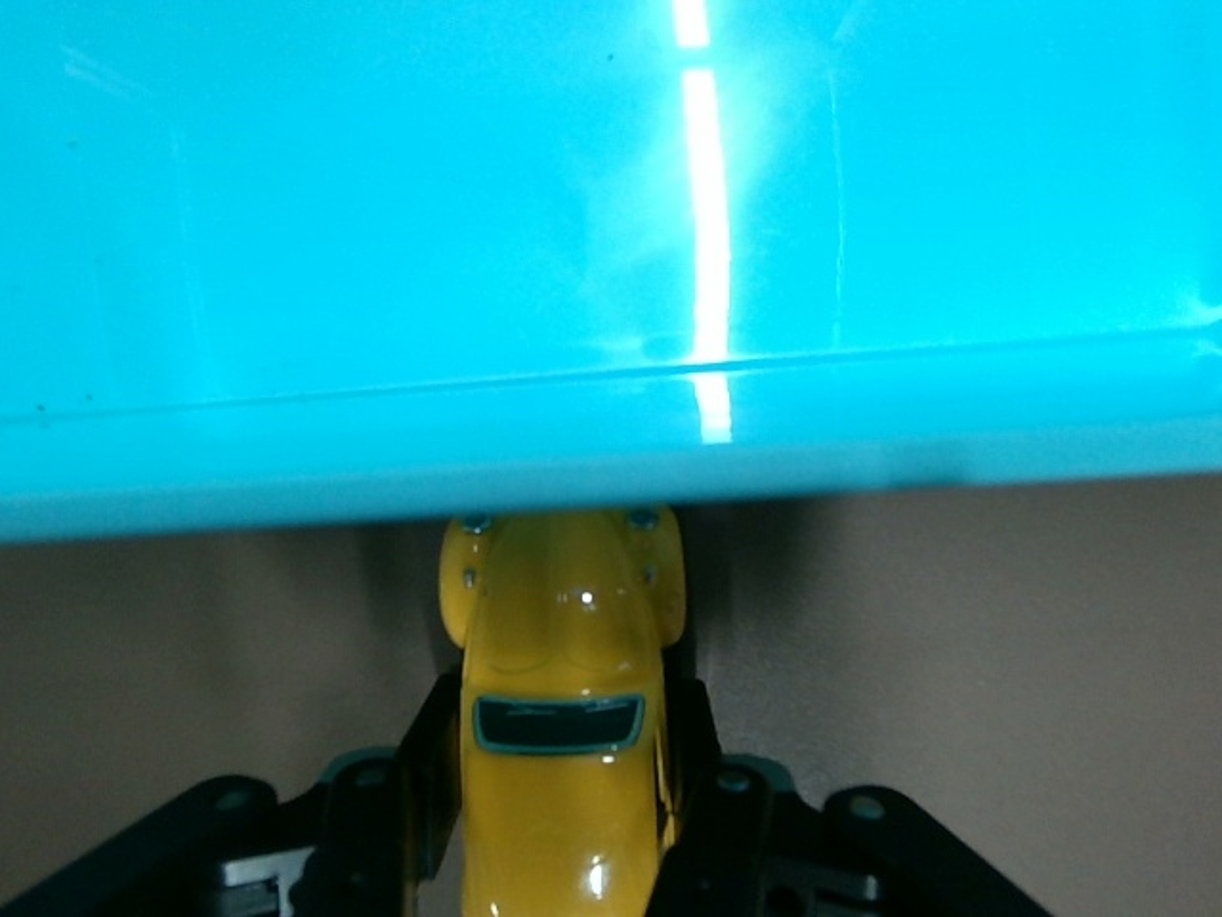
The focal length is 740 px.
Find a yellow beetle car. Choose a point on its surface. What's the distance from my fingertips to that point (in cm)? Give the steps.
Where the fingertips would meet: at (570, 746), depth ≈ 16.4 cm
Yellow beetle car: at (562, 602), depth ≈ 13.4 cm
Forward = object depth − fingertip depth = 13.4 − 16.4 = -3.0 cm
Right of the fingertips ≈ 0.0 cm
Down from the fingertips ≈ -3.8 cm
Total distance = √(forward² + right² + down²) = √((-3.0)² + 0.0² + (-3.8)²) = 4.8 cm
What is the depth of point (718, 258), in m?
0.153
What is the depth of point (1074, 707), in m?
0.161
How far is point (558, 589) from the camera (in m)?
0.135
